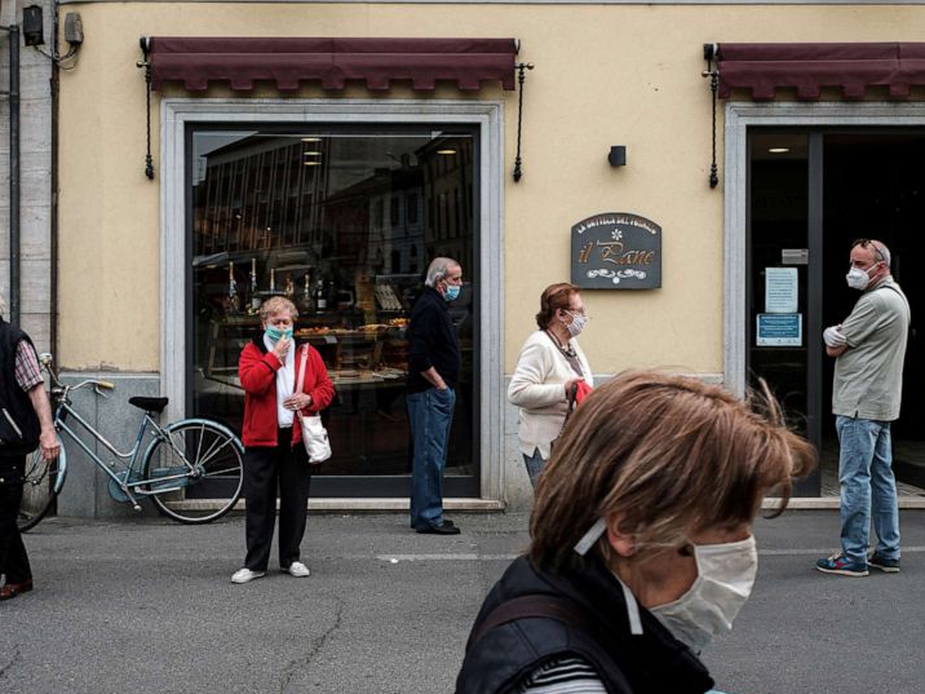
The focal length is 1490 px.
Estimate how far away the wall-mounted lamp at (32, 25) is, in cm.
1166.4
